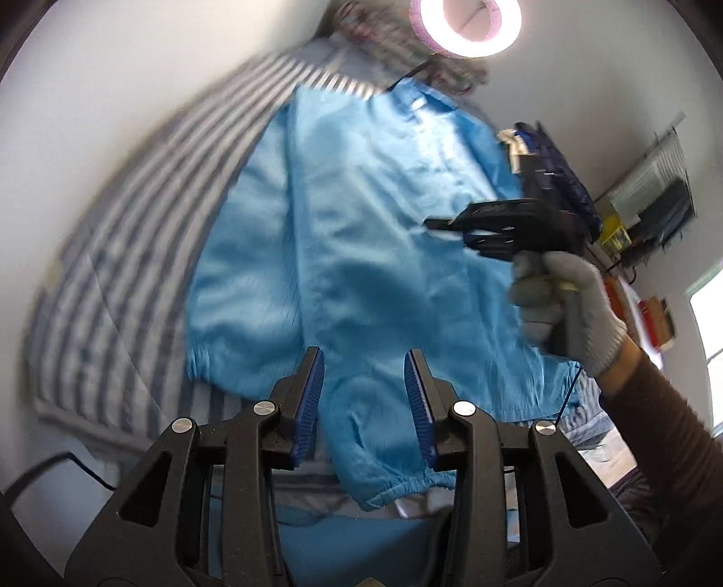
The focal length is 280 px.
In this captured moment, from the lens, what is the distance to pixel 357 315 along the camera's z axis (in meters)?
0.243

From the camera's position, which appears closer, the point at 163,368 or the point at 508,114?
the point at 163,368

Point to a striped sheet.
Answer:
(113, 253)

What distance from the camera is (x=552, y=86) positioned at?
3.923ft

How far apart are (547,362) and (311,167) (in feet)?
1.482

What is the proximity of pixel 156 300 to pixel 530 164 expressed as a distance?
1.245 ft

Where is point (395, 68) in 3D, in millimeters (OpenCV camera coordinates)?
(154, -1005, 1006)

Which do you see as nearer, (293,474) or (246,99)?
(293,474)

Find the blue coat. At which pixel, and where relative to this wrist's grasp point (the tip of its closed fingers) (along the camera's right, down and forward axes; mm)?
(353, 253), offset (-9, -65, 140)

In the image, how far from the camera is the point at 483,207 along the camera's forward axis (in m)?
0.236

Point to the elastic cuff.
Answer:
(407, 490)

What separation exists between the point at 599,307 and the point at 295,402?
0.254 meters

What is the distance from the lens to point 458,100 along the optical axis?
4.081 feet

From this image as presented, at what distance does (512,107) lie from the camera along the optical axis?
140.8 centimetres

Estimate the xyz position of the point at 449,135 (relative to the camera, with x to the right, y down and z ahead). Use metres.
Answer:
(0.228, -0.388, 0.625)

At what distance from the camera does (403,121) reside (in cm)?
55.5

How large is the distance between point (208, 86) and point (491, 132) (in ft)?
2.173

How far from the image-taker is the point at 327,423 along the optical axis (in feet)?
0.601

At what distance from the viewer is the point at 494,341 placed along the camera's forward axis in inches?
12.33

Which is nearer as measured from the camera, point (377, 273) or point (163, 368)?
point (163, 368)
